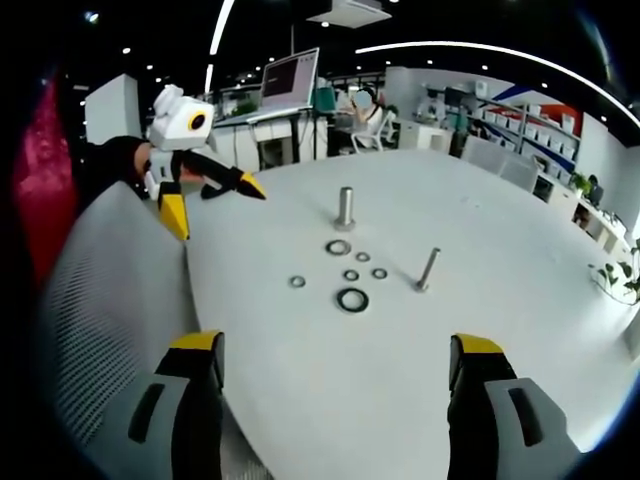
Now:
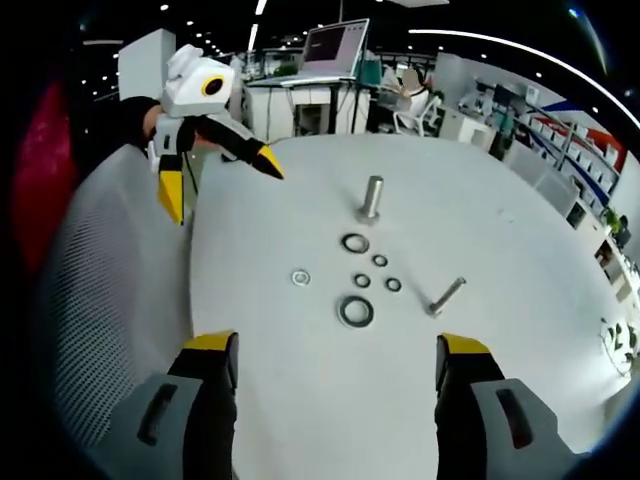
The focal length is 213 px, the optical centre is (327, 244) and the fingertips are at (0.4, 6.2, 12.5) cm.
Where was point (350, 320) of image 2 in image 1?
[348, 307]
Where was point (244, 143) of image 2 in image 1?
[227, 172]
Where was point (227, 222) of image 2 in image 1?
[221, 243]
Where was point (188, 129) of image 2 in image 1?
[177, 162]
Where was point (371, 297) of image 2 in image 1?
[362, 286]
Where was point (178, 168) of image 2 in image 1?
[178, 192]
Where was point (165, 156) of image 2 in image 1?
[164, 183]
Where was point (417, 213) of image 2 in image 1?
[388, 215]
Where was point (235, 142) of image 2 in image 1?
[219, 172]
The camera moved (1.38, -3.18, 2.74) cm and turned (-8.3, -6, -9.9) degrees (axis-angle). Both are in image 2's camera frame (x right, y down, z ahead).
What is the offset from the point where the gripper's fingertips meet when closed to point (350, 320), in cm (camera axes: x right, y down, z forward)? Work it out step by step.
Match in image 1: (348, 307)
Lens distortion: small
With the camera's turn undone = (348, 307) rotated by (8.3, 6, 9.9) degrees = (361, 280)
Parallax in y = 280 - 320 = -40 px
Pixels from centre = 280 - 244 = 36 px
Depth = (focal length * move down - pixels from centre * move ahead) / parallax = (213 * (-3.18) - 36 * 2.74) / (-40) = (-677.34 - 98.64) / (-40) = -775.98 / (-40) = 19.4 cm
Right of the camera ≈ 2.2 cm
Down from the camera ≈ 7.3 cm
From the fingertips = (right, down, depth) - fingertips = (2.2, 7.3, 19.4) - (0.4, 6.2, 12.5) = (1.8, 1.1, 6.9) cm
Between the fingers? no
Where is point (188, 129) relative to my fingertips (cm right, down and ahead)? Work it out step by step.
Match in image 1: (177, 162)
Lens distortion: too large to triangulate
Estimated depth ≈ 17.4 cm
Right of the camera ≈ -15.6 cm
Down from the camera ≈ -12.9 cm
From the fingertips = (right, down, depth) - fingertips = (-15.6, -12.9, 17.4) - (0.4, 6.2, 12.5) = (-16.0, -19.1, 4.9) cm
Between the fingers? no
